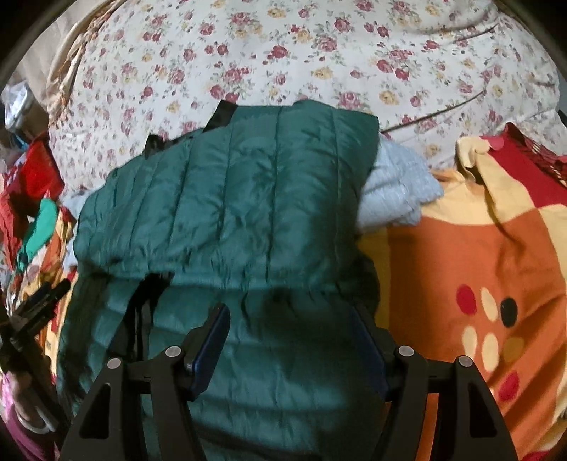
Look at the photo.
(1) For this image, determine the depth of the point at 246,101.
Solution: 271 mm
(2) What distance is there between the point at 190,249 and the point at 201,124?
Solution: 252 mm
(3) How far into the scene is the point at 190,249, counting from the camera?
Solution: 170 mm
(4) How much distance separates the camera from the point at 418,178?
Solution: 201 mm
